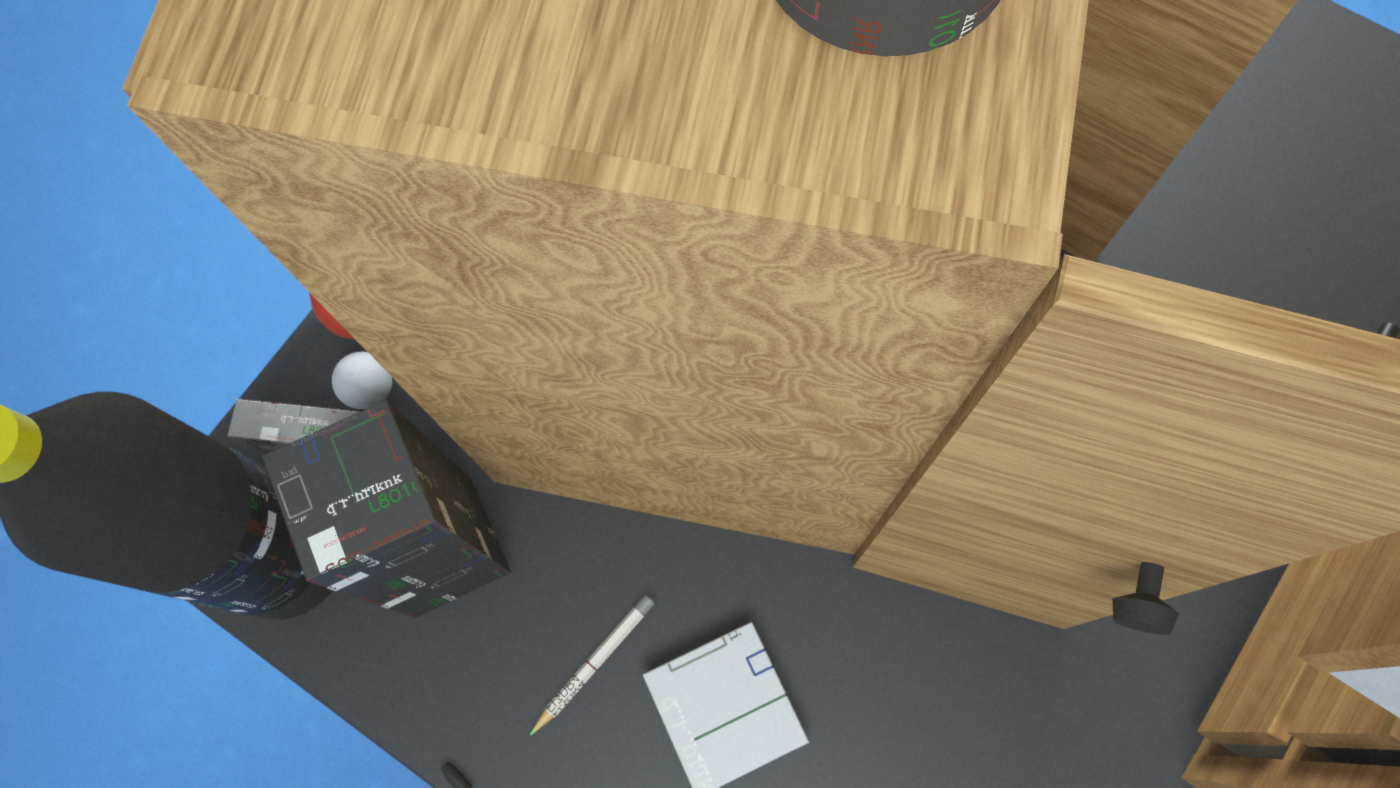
Would you say the spot at pixel column 1296, row 621 or the ball at column 361, row 381 is farther from the camera?
A) the spot at pixel column 1296, row 621
B) the ball at column 361, row 381
B)
Would you say the pencil at column 594, row 661 or the spot at pixel column 1271, row 558 is farther from the camera?
A) the spot at pixel column 1271, row 558
B) the pencil at column 594, row 661
B)
Would you say the spot at pixel column 514, row 540 or the spot at pixel column 734, row 117 is farther from the camera?
A) the spot at pixel column 514, row 540
B) the spot at pixel column 734, row 117
A)
Would you say the spot at pixel column 292, row 489 or the spot at pixel column 1044, row 765 is farther from the camera?
A) the spot at pixel column 292, row 489
B) the spot at pixel column 1044, row 765
B)
distance the box at column 725, row 709 and the pencil at column 594, row 661
A) 0.09 m
B) 0.05 m
C) 0.03 m
A)
